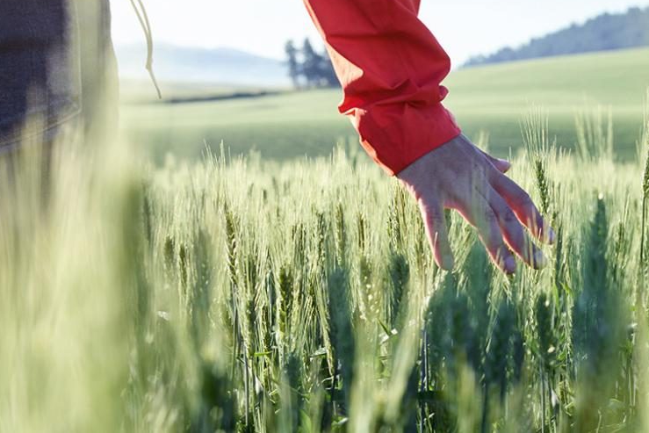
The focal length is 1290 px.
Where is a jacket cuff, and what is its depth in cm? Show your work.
Location: (403, 133)
Endpoints: (359, 135), (457, 127)
Size in the image = sqrt((457 - 359)^2 + (135 - 127)^2) = 98 px
Physical size: about 8.2 cm
Distance from the camera = focal length * physical size / size in the image = 1290 * 8.2 / 98 = 107.9 cm
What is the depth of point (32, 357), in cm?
73.2
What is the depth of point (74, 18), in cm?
101.7
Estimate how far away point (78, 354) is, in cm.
71.7
